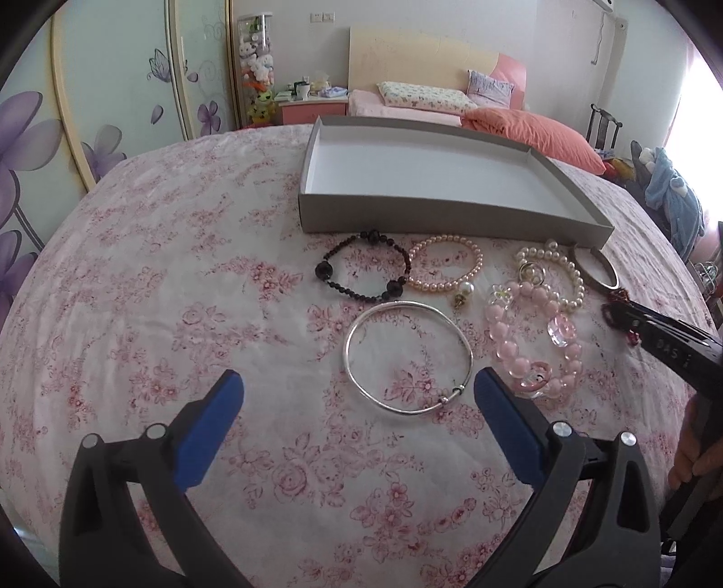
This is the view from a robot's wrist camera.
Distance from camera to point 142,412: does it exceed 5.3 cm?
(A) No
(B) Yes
(B) Yes
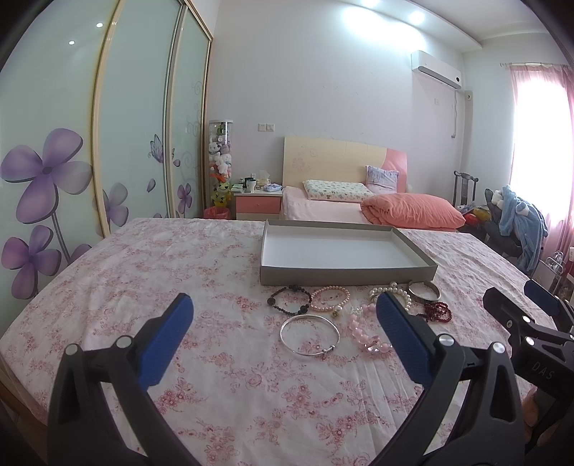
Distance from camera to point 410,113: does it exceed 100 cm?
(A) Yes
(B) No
(A) Yes
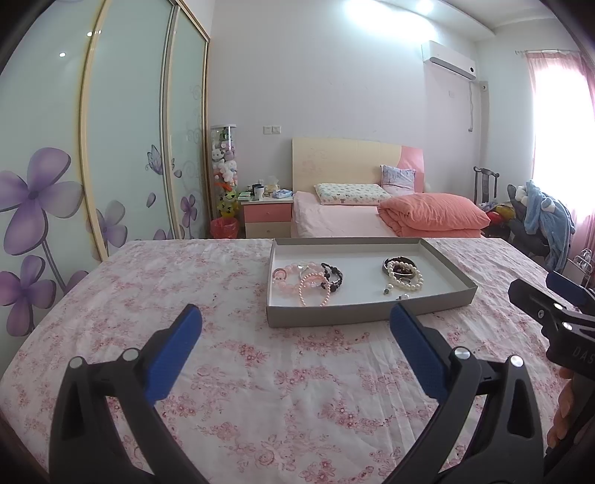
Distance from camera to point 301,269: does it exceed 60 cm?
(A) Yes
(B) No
(B) No
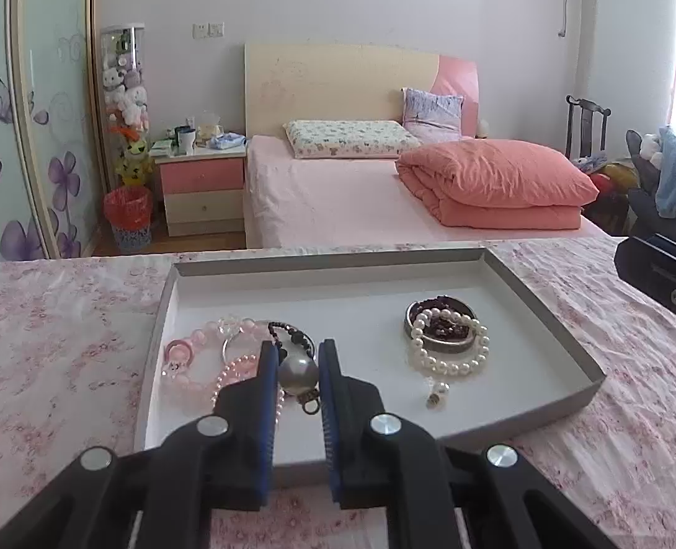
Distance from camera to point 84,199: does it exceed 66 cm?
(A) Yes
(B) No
(A) Yes
